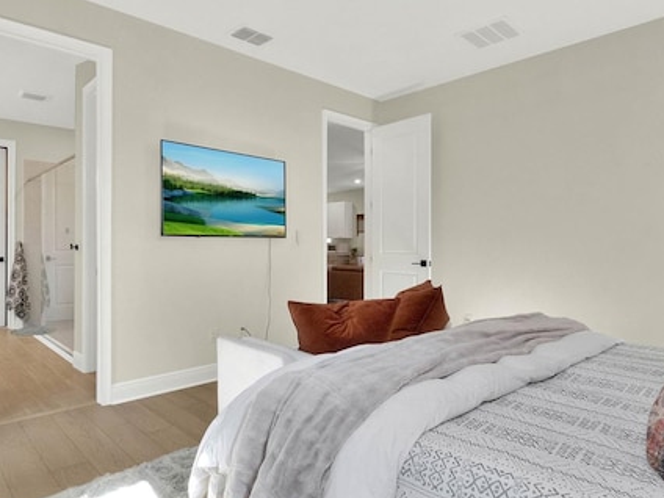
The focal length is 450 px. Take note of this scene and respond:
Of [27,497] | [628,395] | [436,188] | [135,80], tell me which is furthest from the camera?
[436,188]

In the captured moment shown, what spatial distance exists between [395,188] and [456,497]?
399cm

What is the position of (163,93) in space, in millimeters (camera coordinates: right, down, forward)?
(-1278, -1177, 3320)

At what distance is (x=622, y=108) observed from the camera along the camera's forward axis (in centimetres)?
361

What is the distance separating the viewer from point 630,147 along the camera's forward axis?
3.58 meters

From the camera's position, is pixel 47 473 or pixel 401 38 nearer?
pixel 47 473

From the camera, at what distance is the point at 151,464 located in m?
2.15

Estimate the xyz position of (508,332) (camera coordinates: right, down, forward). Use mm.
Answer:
(776, 372, 2087)

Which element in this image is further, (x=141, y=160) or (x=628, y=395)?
(x=141, y=160)

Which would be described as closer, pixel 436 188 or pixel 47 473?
pixel 47 473

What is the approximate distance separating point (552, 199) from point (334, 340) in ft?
9.29

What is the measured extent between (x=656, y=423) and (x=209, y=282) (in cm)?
309

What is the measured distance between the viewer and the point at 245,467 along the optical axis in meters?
1.30

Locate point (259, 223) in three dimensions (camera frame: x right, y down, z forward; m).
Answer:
(-0.65, -0.23, 3.94)

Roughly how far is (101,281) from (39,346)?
88.6 inches

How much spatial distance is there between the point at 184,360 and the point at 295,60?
108 inches

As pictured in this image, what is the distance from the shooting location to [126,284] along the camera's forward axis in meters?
3.13

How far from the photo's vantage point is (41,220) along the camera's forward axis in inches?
225

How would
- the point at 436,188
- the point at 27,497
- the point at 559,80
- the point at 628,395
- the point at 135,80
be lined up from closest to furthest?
the point at 628,395 → the point at 27,497 → the point at 135,80 → the point at 559,80 → the point at 436,188

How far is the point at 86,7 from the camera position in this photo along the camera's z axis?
2.91 metres

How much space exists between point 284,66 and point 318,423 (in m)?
3.64

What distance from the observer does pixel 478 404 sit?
1397 millimetres

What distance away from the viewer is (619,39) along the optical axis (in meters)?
3.60
